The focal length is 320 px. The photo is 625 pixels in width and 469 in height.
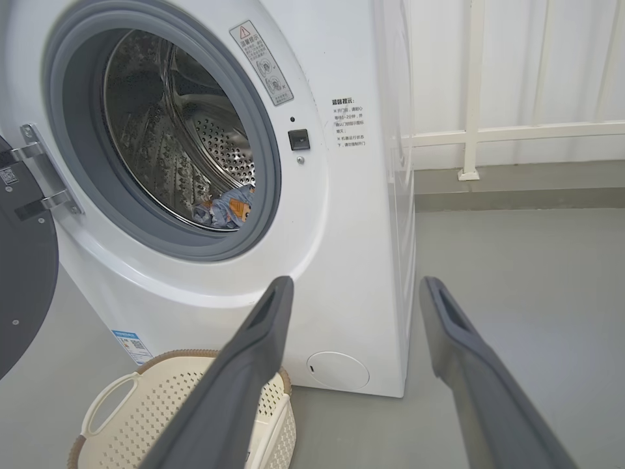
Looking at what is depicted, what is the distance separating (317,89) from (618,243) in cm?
93.8

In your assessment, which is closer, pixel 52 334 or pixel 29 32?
pixel 29 32

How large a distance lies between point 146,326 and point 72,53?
437mm

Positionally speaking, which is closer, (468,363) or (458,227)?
(468,363)

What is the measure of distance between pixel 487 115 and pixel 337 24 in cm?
94.0

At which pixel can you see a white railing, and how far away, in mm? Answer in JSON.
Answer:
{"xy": [580, 128], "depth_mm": 916}

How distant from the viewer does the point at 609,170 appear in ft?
3.115

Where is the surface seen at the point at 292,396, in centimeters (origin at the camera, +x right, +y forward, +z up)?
(-3.5, 58.0, -29.2)

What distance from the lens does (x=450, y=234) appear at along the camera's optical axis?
0.933m

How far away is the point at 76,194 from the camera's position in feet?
1.615

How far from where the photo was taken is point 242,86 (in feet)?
1.076

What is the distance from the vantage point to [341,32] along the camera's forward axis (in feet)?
0.874

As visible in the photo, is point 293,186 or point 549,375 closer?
point 293,186

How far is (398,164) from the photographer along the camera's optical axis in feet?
1.248

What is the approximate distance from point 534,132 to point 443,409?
0.922 meters

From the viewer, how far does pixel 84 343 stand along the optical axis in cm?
85.1

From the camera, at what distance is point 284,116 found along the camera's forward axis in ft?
1.102

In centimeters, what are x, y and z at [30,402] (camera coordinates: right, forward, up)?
(-60.3, 71.7, -35.9)
